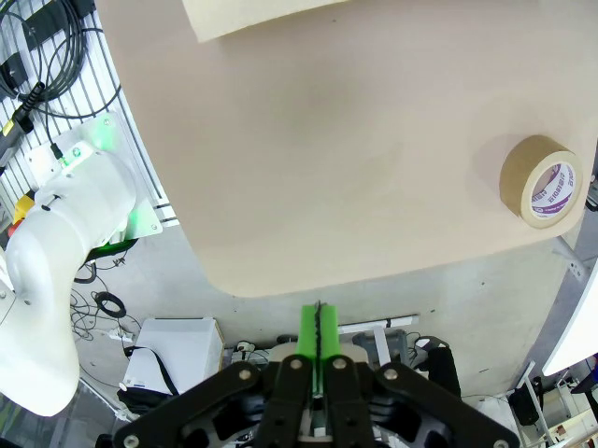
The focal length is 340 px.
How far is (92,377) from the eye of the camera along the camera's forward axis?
2.398 m

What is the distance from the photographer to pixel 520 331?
81.99 inches

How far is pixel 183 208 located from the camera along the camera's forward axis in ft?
1.297

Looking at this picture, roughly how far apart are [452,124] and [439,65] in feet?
0.229

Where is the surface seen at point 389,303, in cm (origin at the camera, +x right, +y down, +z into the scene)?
(50.7, 39.8, 181.7)

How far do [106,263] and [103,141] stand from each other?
1.405 metres

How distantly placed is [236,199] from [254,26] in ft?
0.646

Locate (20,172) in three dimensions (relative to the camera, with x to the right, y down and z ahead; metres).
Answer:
(-0.571, -0.125, 0.503)

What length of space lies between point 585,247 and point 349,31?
219.5cm

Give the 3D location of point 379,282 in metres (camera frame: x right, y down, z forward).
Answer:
(0.424, 0.258, 1.719)

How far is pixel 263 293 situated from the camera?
0.479 meters

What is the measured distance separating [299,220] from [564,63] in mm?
399

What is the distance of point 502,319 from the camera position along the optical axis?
1972 millimetres

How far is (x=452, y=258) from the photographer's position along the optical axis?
44.4 centimetres

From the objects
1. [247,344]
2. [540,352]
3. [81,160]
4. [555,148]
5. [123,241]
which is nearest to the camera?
[555,148]

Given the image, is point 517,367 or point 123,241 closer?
point 123,241

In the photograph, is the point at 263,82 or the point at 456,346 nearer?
the point at 263,82

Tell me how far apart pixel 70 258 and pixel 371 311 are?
1.697m

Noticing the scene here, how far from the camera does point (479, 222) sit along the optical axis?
410 millimetres

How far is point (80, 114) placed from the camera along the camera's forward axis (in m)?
0.453

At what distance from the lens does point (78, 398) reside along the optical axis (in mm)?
2312

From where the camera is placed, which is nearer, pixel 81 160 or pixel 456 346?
pixel 81 160

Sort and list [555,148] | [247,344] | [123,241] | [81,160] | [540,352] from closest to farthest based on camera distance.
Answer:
[555,148], [81,160], [123,241], [247,344], [540,352]
